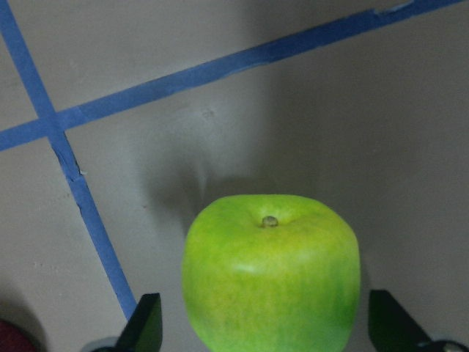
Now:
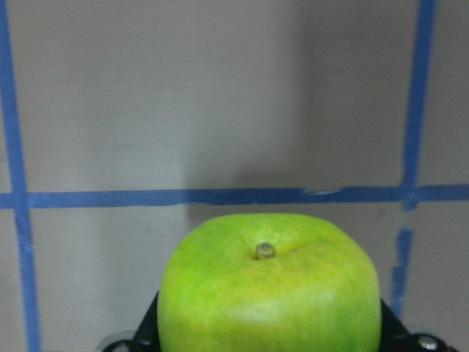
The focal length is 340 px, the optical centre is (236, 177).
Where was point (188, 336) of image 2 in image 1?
moved
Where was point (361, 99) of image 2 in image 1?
out of view
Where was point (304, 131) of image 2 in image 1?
out of view
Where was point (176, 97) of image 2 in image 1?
out of view
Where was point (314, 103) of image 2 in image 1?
out of view
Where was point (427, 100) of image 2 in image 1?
out of view
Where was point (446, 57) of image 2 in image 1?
out of view
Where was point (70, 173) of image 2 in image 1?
[95, 74]
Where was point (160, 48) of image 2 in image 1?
out of view
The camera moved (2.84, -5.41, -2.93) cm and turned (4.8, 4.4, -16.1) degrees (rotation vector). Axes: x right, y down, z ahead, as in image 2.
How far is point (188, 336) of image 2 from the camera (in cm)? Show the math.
In image 1: it moved, so can't triangulate
Estimated depth ≈ 10.9 cm
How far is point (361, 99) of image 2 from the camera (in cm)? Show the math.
In image 1: out of view, so can't triangulate
Estimated depth ≈ 18.7 cm
